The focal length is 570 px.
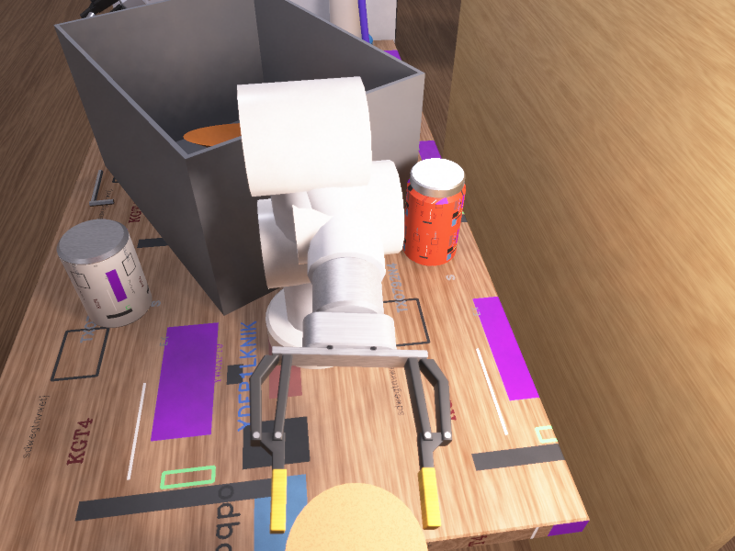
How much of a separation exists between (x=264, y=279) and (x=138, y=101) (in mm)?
400

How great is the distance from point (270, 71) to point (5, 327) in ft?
3.48

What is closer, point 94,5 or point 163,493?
point 163,493

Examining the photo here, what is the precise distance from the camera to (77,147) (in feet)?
6.93

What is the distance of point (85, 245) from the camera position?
61.1cm

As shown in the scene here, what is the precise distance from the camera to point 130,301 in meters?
0.66

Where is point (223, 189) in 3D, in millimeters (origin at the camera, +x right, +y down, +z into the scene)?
(-146, -87, 581)

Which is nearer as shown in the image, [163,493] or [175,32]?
[163,493]

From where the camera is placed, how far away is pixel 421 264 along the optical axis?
746mm

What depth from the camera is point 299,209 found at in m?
0.49

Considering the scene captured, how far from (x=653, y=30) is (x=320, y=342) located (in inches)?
19.17

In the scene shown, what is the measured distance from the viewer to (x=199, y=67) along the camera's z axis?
2.989 ft

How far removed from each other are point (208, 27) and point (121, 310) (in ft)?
1.58

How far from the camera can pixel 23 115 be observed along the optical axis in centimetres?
227.6

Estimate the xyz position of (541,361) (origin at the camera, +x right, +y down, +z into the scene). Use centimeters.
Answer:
(29.8, 14.7, 98.0)

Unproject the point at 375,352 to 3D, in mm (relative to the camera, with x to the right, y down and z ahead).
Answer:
(6, 60, 447)

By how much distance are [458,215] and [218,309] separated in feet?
1.03

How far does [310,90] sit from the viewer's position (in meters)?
0.43

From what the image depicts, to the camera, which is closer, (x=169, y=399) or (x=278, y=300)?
(x=169, y=399)

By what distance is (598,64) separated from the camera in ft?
2.35

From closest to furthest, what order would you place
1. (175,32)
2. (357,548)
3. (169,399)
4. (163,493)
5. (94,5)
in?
1. (357,548)
2. (163,493)
3. (169,399)
4. (175,32)
5. (94,5)

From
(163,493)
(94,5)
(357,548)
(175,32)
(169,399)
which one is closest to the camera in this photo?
(357,548)

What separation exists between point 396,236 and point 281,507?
0.796 feet
